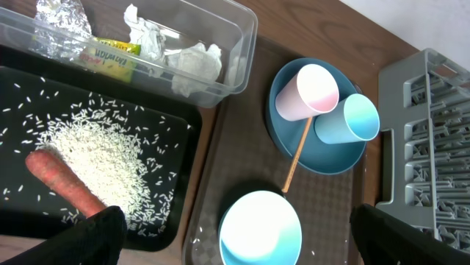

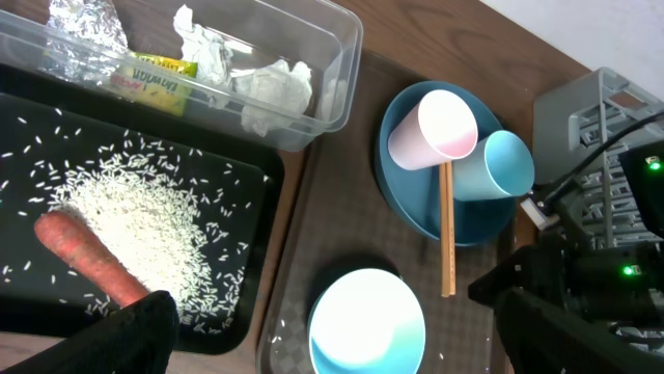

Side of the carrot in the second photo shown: left.
